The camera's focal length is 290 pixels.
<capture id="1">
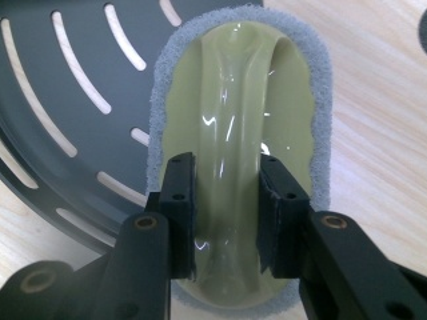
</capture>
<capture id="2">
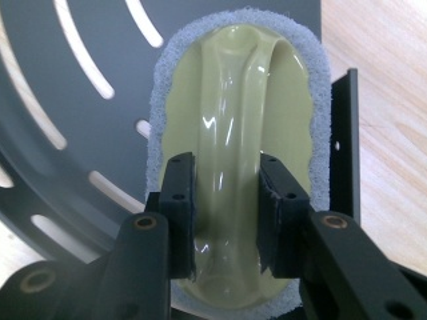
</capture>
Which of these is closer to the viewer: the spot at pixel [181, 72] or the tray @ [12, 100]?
spot at pixel [181, 72]
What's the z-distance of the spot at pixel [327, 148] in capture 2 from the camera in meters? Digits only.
0.126
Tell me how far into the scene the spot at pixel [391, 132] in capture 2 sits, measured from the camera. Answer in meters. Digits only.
0.166
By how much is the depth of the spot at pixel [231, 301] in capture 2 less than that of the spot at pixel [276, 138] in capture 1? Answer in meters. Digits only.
0.032
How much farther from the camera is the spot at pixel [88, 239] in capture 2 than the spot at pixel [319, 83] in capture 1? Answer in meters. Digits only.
0.035
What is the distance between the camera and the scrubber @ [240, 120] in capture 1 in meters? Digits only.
0.094
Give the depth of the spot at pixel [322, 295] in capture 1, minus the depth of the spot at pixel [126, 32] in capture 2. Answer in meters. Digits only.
-0.093
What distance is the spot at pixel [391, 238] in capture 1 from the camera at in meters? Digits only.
0.208
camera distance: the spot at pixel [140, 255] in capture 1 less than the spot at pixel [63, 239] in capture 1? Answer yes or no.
yes
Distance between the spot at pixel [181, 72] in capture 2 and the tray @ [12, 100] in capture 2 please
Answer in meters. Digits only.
0.114
